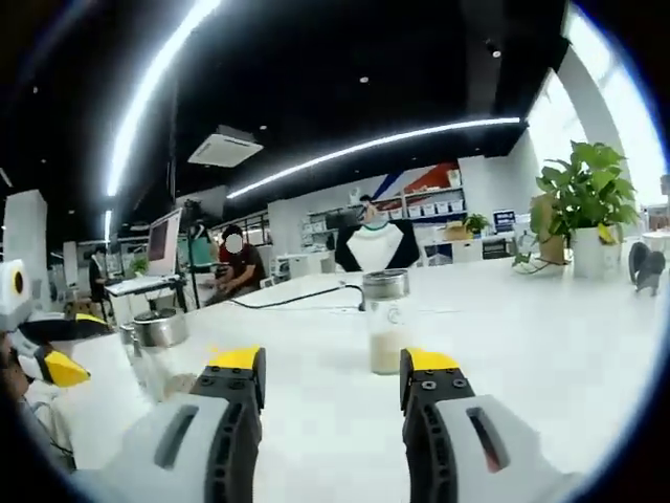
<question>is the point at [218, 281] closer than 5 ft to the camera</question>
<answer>no</answer>
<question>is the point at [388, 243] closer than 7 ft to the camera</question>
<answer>yes</answer>
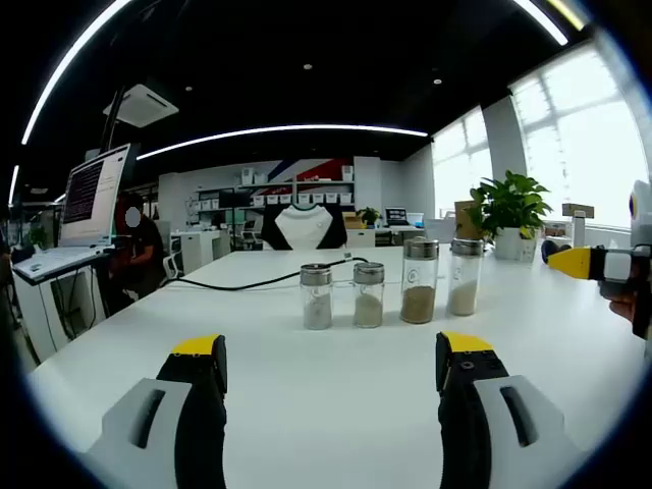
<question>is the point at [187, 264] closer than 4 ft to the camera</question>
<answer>no</answer>
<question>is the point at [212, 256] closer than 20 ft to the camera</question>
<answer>yes</answer>
